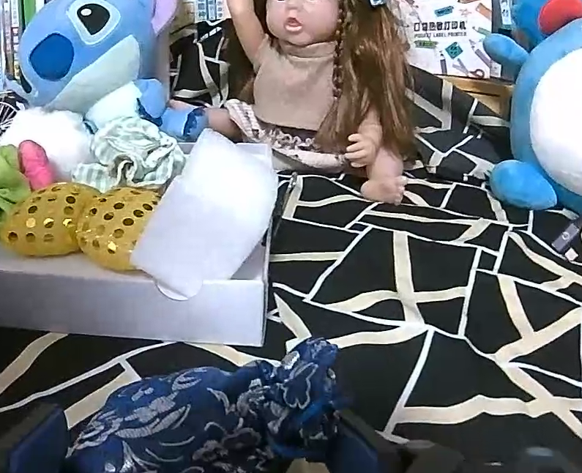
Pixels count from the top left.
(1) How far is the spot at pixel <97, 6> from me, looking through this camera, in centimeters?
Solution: 44.7
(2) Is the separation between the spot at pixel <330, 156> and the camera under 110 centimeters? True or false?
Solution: true
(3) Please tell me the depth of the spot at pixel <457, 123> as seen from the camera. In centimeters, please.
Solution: 53.8
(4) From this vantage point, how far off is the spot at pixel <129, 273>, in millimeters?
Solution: 287
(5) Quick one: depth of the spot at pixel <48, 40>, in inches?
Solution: 17.2
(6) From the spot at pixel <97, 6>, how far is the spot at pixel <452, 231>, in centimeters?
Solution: 36.0
